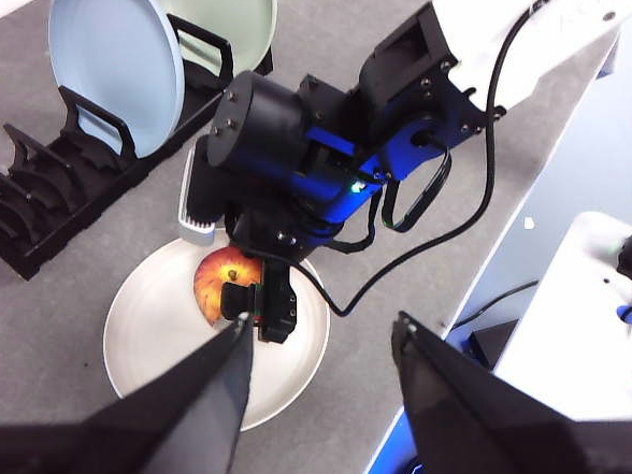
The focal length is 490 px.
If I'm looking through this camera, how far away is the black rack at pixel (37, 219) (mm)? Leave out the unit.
503
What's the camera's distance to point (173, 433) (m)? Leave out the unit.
0.079
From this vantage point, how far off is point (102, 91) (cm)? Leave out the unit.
56.9
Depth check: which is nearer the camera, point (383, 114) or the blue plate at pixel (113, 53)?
point (383, 114)
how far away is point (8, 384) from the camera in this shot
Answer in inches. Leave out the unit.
17.6
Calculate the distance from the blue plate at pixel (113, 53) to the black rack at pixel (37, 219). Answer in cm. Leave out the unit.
20.1
